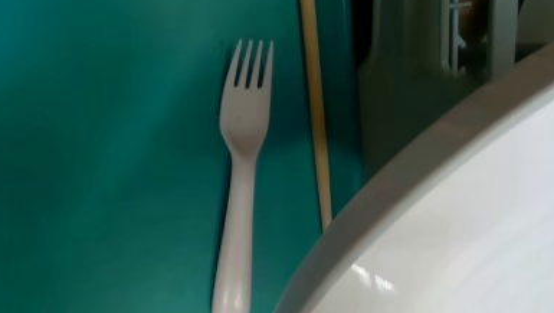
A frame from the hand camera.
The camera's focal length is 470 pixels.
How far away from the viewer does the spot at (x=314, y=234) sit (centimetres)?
27.1 centimetres.

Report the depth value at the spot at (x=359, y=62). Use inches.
9.5 inches.

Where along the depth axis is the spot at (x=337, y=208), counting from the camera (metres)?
0.267 metres.

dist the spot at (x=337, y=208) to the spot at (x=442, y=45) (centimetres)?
10.8 centimetres.

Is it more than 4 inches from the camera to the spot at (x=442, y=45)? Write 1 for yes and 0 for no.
1

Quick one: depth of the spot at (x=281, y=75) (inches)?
9.5 inches.

